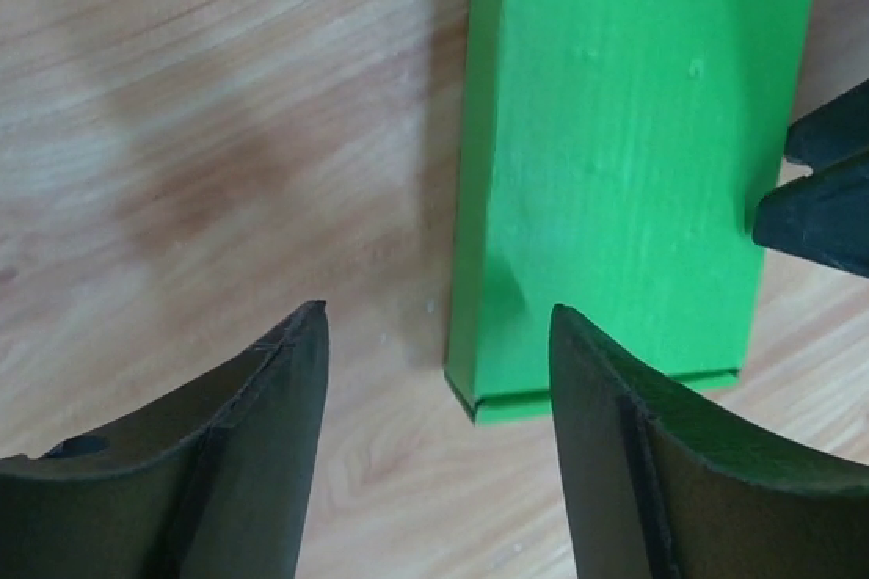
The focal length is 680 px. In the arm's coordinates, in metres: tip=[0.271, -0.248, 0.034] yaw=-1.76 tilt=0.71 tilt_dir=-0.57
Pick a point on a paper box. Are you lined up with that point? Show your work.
Paper box: at (631, 138)
Going straight down, the gripper lands at: (403, 280)
Error right in the picture ~ 0.047 m
Error up in the picture ~ 0.038 m
Picture right, in the arm's axes = (cos(yaw), sin(yaw)) = (cos(-1.76), sin(-1.76)) = (-0.188, -0.982)
Picture up, in the arm's axes = (-sin(yaw), cos(yaw)) = (0.982, -0.188)
Move = error right * picture right + error up * picture up = 0.047 * (-0.188, -0.982) + 0.038 * (0.982, -0.188) = (0.028, -0.053) m
Target = tip + move = (0.271, -0.248) + (0.028, -0.053) = (0.299, -0.301) m
Length of the move = sqrt(0.028**2 + (-0.053)**2) = 0.060 m
Lined up (within 0.02 m)? 0.060 >= 0.02, so no
